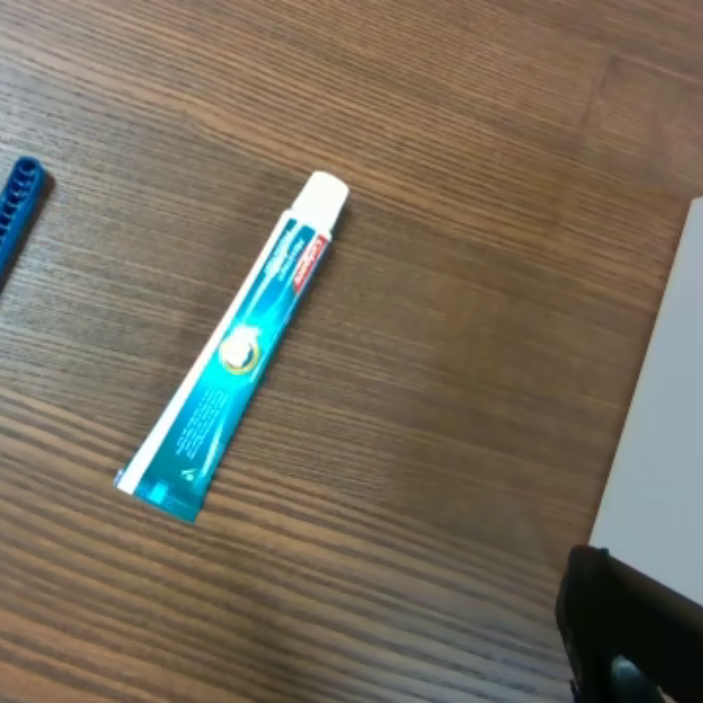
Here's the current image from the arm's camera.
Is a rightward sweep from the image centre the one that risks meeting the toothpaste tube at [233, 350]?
no

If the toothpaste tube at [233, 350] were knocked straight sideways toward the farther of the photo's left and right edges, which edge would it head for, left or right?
right

